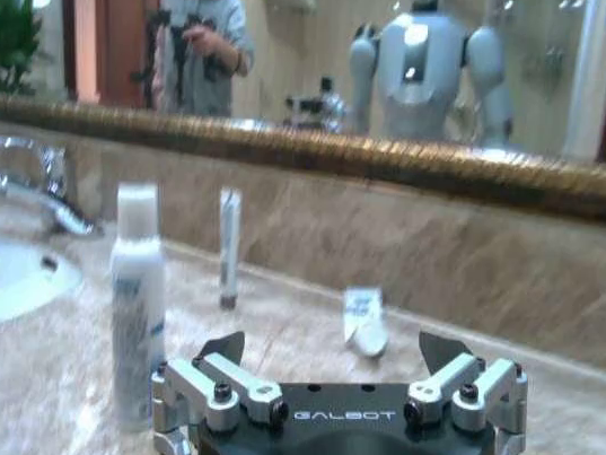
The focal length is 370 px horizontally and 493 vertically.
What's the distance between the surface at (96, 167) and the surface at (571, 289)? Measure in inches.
Roughly 32.7 in.
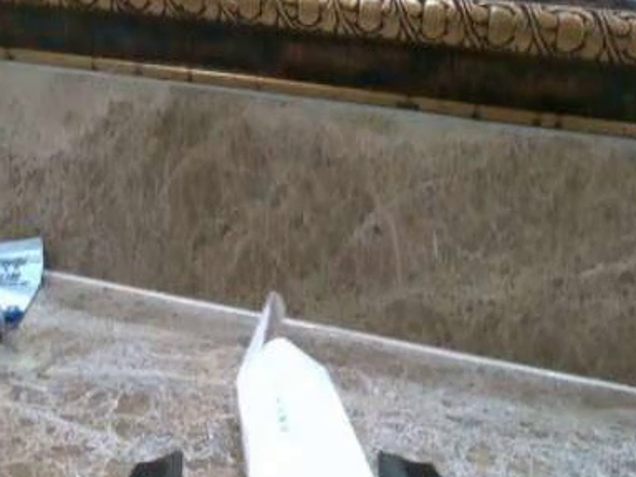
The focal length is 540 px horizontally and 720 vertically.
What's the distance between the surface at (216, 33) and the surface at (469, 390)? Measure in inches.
Roughly 9.7 in.
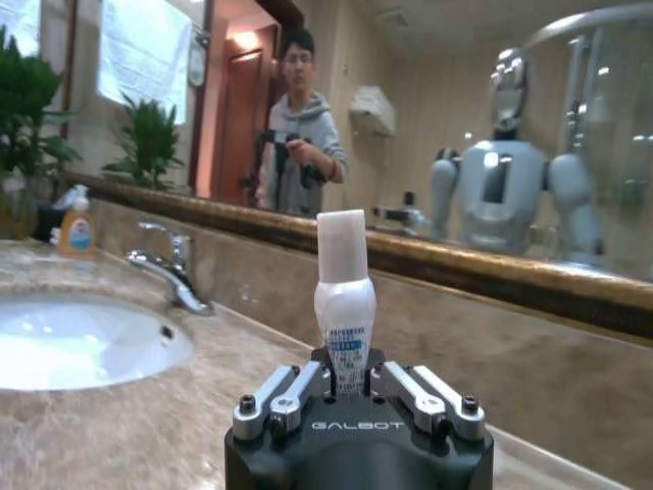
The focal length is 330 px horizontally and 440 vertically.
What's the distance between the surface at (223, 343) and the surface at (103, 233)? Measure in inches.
Roughly 31.1 in.
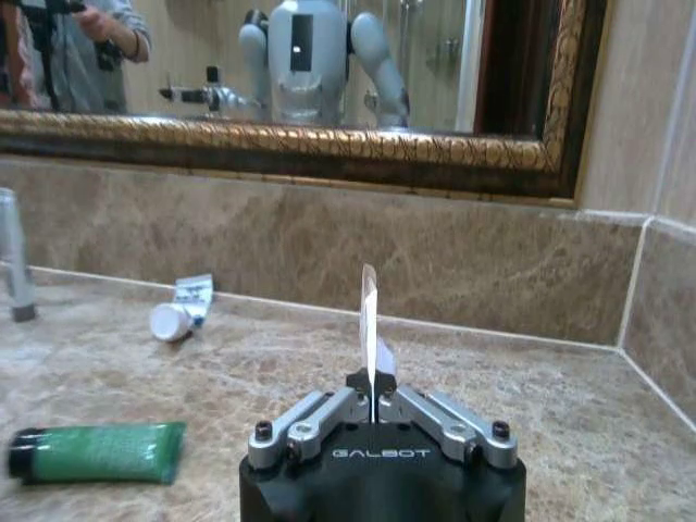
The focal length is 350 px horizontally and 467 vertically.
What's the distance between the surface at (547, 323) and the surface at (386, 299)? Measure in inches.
Roughly 8.0 in.
